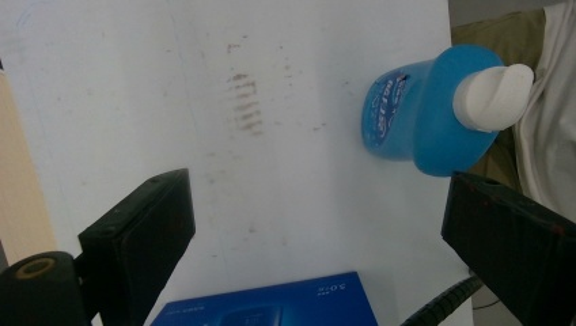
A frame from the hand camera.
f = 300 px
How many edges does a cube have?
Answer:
Twelve edges
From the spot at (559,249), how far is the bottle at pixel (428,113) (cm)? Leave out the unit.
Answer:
13.1
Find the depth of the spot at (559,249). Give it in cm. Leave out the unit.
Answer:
6.0
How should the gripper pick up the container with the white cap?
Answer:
Grip its body gently and keep it upright.
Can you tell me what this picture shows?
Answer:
A dark gripper is over a scuffed white surface with a blue white-capped bottle and part of a flat blue box, and some fabric is visible at the right edge.
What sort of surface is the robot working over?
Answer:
It is a white, flat surface with dark scuffs and smudges on it.
